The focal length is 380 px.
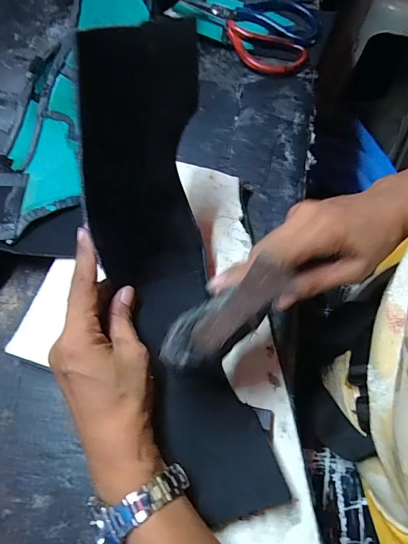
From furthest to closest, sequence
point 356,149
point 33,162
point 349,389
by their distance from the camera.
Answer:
point 356,149, point 33,162, point 349,389

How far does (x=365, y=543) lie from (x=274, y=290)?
0.27 metres

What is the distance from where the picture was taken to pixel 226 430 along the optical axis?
266 millimetres

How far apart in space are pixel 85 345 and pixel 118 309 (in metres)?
0.05

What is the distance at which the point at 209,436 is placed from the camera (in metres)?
0.26

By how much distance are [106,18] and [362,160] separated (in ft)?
2.19

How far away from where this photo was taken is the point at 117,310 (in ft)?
0.90

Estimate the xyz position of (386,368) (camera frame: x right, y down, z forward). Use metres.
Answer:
(0.127, 0.067, 0.262)

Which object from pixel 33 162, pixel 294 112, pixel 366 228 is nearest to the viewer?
pixel 366 228

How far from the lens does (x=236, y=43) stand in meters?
0.44

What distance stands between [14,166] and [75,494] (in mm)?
286

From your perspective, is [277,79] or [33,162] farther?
[277,79]

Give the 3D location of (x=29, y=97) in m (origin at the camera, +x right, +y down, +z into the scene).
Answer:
(-0.176, -0.176, 0.381)

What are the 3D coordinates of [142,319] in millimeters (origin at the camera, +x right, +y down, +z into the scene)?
(-47, 37, 291)

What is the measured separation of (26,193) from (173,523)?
0.28 meters

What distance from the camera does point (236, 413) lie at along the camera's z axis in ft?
0.89

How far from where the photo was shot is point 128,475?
217 millimetres

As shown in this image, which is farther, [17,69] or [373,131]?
[373,131]

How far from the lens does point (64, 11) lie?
50.2 cm

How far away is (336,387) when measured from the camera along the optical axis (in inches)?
13.20

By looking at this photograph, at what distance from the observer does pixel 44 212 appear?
342mm

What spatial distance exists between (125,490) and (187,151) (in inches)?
12.30
